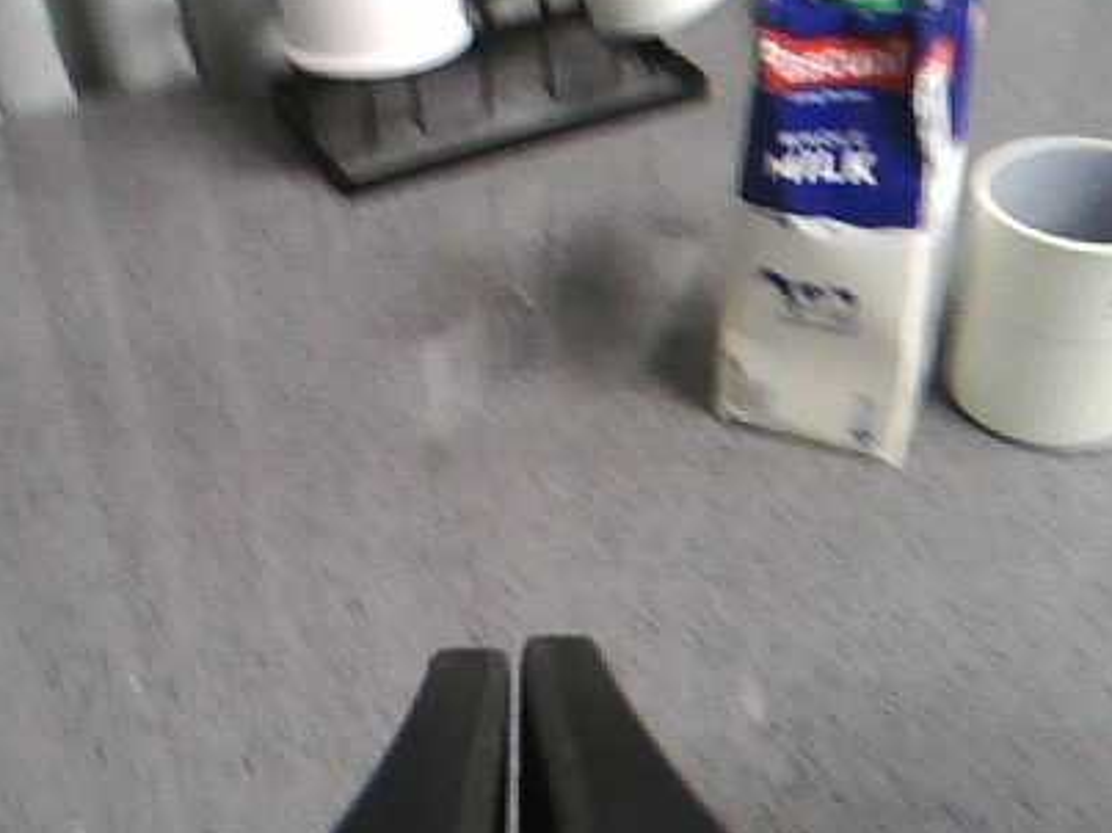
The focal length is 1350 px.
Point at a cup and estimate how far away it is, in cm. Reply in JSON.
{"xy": [1074, 365], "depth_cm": 51.2}
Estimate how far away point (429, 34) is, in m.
0.659
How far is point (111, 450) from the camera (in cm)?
56.0
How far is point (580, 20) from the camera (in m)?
0.848
